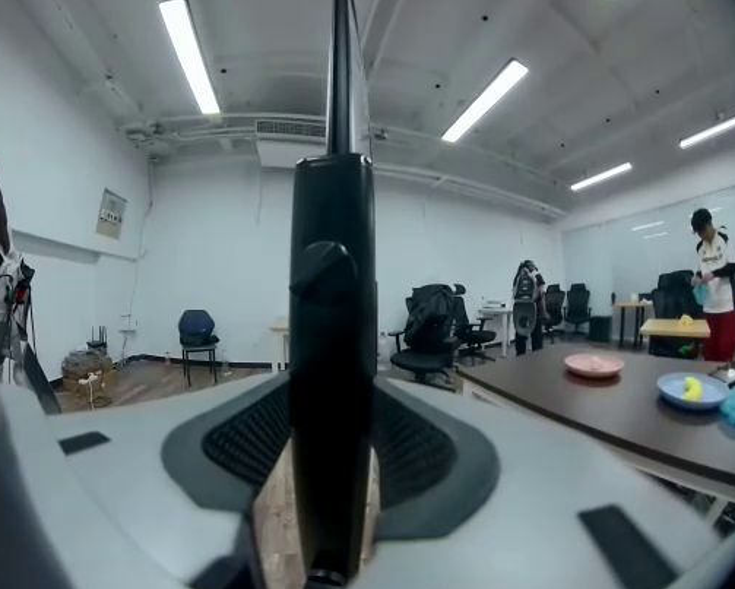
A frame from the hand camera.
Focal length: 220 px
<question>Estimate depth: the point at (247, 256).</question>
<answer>~270.5 cm</answer>
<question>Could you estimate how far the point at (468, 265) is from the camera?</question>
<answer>~373.9 cm</answer>
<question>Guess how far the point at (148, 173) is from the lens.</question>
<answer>~202.1 cm</answer>
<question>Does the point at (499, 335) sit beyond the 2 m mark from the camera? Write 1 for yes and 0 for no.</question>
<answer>1</answer>
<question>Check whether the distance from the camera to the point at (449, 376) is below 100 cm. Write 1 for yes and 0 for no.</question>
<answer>0</answer>
